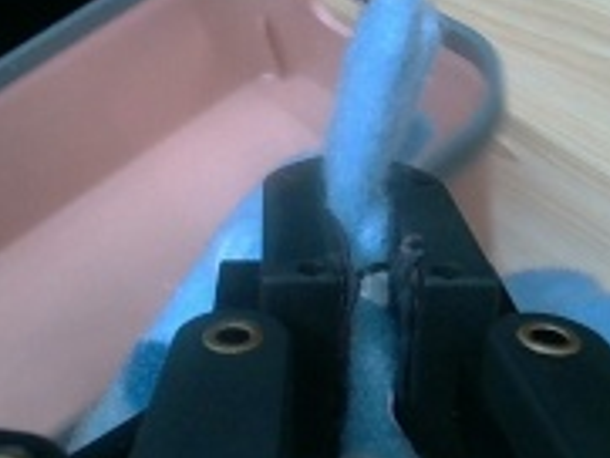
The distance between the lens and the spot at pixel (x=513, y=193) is 32 cm.
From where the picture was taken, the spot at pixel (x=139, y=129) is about 38 cm away.
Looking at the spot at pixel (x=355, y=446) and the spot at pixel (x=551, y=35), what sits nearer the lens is the spot at pixel (x=355, y=446).
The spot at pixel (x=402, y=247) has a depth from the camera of 8 cm.
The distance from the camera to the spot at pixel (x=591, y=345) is 7 cm.
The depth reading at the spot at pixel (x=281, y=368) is 6 cm.
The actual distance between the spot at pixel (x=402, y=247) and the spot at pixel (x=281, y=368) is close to 2 cm.
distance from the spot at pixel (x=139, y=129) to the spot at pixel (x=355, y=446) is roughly 33 cm
